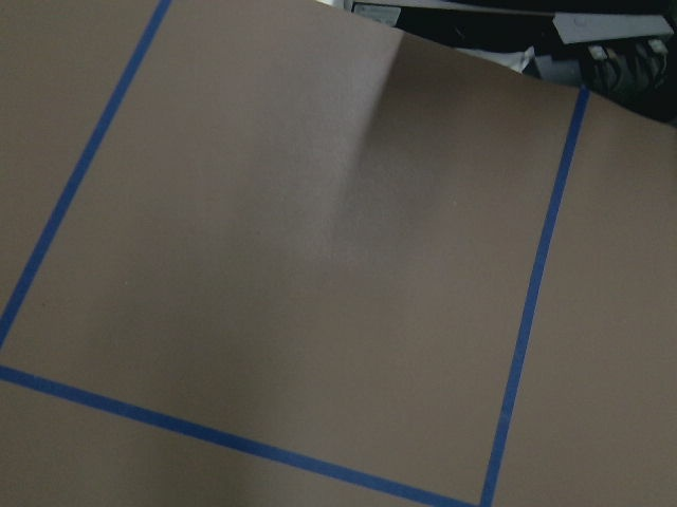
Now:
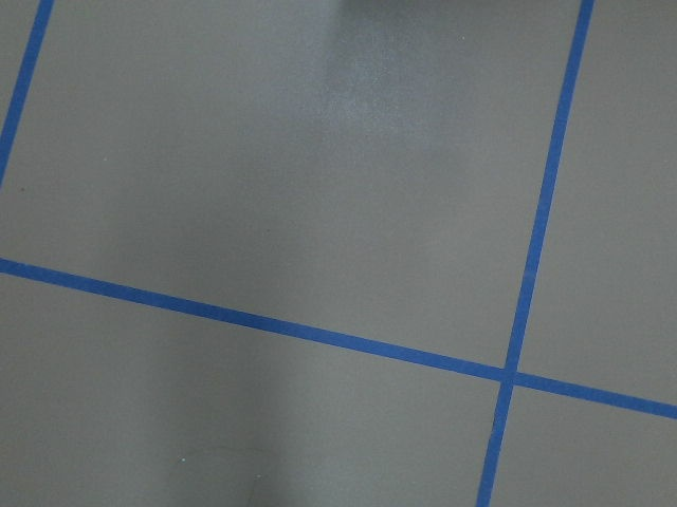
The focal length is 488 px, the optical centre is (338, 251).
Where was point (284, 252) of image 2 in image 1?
[282, 382]
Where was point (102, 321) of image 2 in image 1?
[101, 438]
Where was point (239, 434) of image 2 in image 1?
out of view
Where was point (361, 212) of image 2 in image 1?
[356, 349]
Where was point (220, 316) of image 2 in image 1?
[216, 440]
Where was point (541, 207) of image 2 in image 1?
[516, 355]
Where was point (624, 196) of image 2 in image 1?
[589, 350]
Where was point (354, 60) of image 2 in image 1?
[360, 213]
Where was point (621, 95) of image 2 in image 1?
[586, 260]
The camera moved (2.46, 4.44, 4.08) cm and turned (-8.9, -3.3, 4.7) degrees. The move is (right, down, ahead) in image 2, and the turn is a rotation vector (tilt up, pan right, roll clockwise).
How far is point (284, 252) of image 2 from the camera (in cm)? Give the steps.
In image 1: (282, 382)
Lens distortion: small
With the camera's turn undone = (282, 382) rotated by (8.9, 3.3, -4.7) degrees = (319, 306)
Parallax in y = 306 - 252 = 54 px
Pixels from centre = 306 - 251 = 55 px
Depth = (focal length · move down - pixels from centre · move ahead) / parallax = (488 · 4.44 - 55 · 4.08) / 54 = (2166.72 - 224.4) / 54 = 1942.32 / 54 = 36.0 cm
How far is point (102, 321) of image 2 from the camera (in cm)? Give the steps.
In image 1: (101, 438)
Lens distortion: small
With the camera's turn undone = (101, 438) rotated by (8.9, 3.3, -4.7) degrees = (157, 368)
Parallax in x = 157 - 102 = 55 px
Pixels from centre = 157 - 338 = -181 px
Depth = (focal length · move right - pixels from centre · move ahead) / parallax = (488 · 2.46 - (-181) · 4.08) / 55 = (1200.48 - (-738.48)) / 55 = 1938.96 / 55 = 35.3 cm
